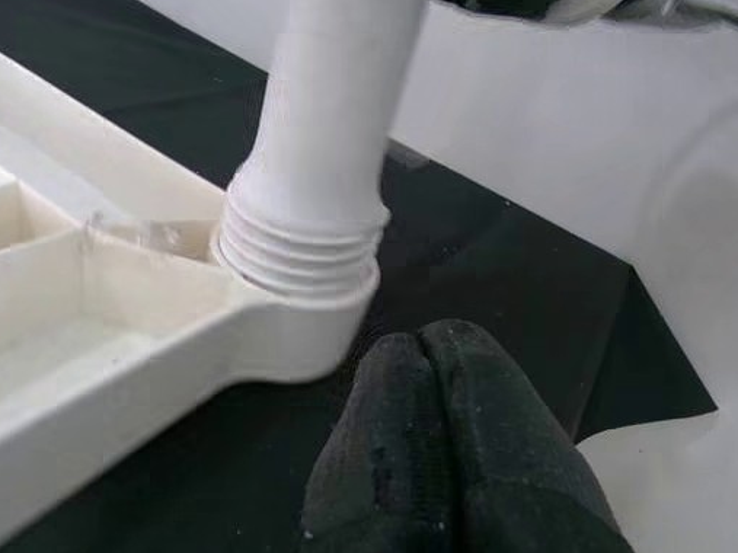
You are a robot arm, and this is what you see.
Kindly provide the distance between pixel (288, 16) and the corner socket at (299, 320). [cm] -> 9.9cm
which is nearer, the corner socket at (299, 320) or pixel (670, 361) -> The corner socket at (299, 320), by the look of it.
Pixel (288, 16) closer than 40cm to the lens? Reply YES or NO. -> YES
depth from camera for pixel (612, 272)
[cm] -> It's about 39.5cm away.
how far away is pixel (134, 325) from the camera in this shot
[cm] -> Pixel (134, 325) sits about 22.2cm away.
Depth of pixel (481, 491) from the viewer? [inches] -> About 2.4in.
